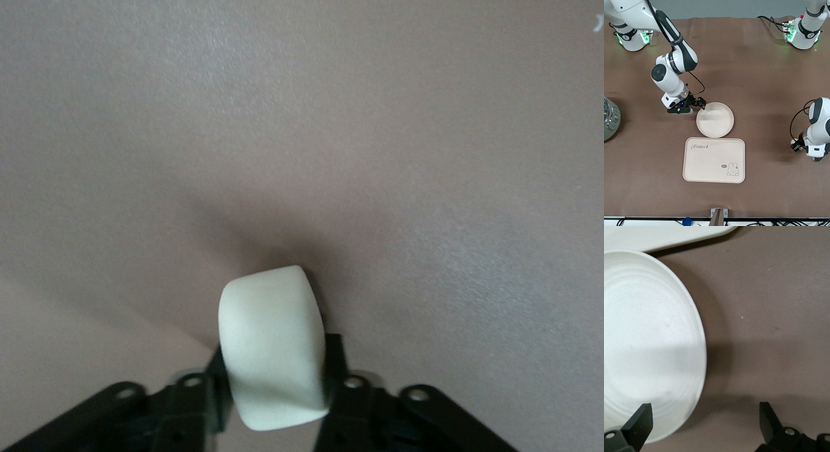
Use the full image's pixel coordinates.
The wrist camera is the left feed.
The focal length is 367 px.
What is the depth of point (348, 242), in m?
0.154
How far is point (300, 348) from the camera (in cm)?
12.6
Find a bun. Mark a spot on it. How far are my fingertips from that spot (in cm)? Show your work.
Where the fingertips would meet: at (281, 368), depth: about 16.4 cm
Bun: at (272, 350), depth: about 12.5 cm
Forward = object depth - fingertip depth = 12.5 - 16.4 = -3.9 cm
Right of the fingertips: about -0.1 cm
Down from the fingertips: about -2.1 cm
Distance = sqrt(forward^2 + right^2 + down^2) = sqrt((-3.9)^2 + (-0.1)^2 + (-2.1)^2) = 4.4 cm
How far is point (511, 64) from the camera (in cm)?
13.9
